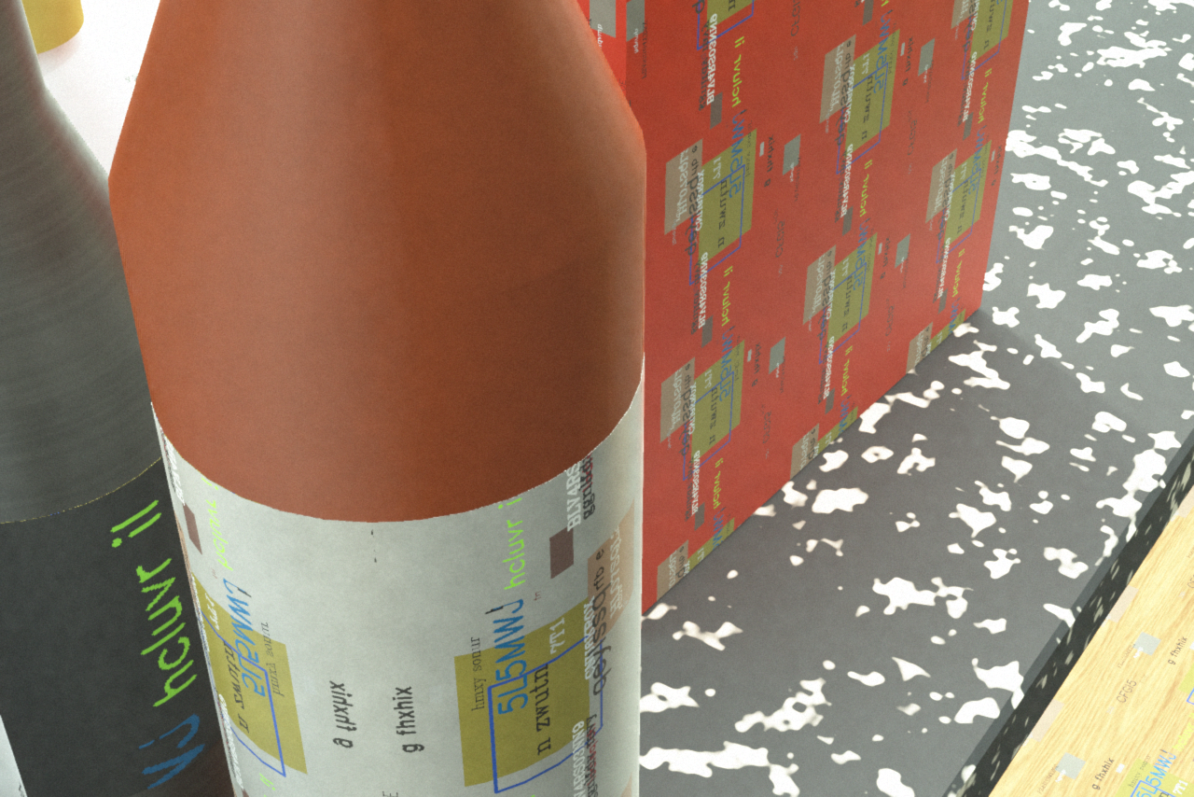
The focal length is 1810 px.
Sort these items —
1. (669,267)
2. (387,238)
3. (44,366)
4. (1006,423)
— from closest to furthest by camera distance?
1. (387,238)
2. (44,366)
3. (669,267)
4. (1006,423)

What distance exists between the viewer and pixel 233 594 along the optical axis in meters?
0.272

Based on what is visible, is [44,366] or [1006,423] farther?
[1006,423]

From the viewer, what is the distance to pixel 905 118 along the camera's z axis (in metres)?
0.444

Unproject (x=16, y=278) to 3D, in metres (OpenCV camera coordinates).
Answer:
(-0.091, -0.019, 0.283)

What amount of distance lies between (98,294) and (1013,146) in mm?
391

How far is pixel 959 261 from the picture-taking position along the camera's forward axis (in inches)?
20.09

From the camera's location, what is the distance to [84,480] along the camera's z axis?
0.994 ft

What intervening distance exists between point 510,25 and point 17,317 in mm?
105

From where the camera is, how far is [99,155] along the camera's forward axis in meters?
0.394

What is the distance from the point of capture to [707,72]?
363mm

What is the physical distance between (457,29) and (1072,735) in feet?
4.944

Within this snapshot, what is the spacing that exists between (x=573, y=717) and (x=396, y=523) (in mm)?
60

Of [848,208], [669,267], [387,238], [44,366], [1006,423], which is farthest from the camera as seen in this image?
[1006,423]

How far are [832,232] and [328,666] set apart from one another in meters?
0.209

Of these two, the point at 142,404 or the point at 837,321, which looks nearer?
the point at 142,404

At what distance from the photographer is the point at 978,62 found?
1.525 feet

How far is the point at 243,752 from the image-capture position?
0.303 m

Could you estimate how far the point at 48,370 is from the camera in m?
0.289

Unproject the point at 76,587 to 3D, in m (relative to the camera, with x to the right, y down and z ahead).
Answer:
(-0.091, 0.033, 0.315)

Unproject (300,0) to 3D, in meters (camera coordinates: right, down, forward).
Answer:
(-0.036, -0.048, 0.218)

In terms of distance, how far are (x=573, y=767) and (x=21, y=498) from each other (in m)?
0.102
